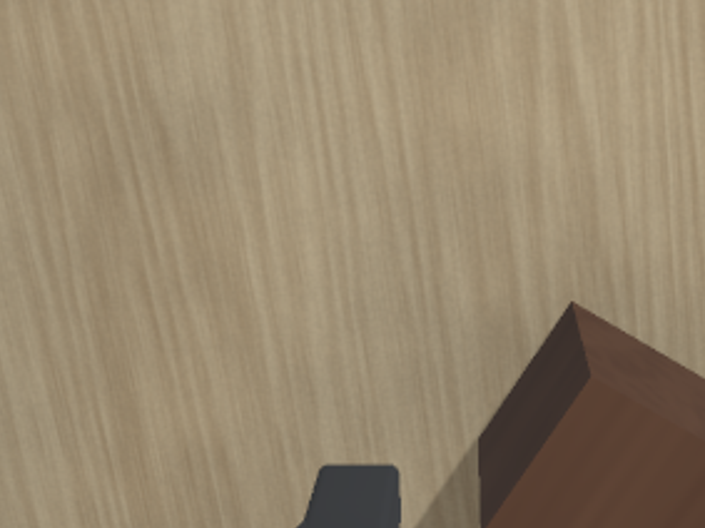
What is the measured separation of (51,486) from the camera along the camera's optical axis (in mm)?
190

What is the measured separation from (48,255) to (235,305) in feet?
0.094

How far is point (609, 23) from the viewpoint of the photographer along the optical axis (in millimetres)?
157

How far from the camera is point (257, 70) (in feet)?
0.540

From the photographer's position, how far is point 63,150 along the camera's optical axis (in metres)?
0.171

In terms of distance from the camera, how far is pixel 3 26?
166 millimetres

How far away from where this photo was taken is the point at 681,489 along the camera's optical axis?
0.491 feet

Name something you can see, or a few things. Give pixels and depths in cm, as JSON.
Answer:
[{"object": "cube", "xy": [611, 464], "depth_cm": 14.9}, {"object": "tray", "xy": [472, 103], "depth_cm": 16.3}]

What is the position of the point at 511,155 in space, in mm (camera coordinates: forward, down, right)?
(165, -16, 24)

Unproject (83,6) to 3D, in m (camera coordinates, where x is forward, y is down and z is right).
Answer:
(0.164, -0.037, -0.038)

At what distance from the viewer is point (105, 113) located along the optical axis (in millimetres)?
169

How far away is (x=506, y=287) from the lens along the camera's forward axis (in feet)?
0.564
